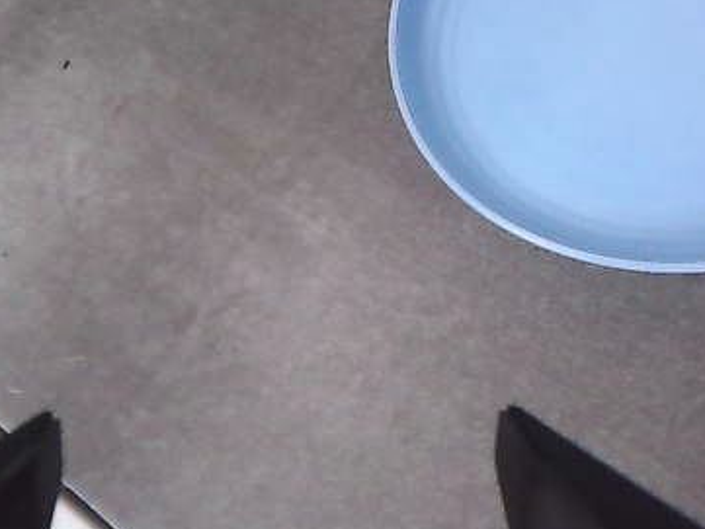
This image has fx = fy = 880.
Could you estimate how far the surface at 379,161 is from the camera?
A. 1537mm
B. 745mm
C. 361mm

C.

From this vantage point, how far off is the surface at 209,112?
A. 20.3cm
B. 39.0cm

B.

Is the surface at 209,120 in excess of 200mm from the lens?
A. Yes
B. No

A.

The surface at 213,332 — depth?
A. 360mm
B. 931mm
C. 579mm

A.

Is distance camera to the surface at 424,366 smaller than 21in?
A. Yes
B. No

A.

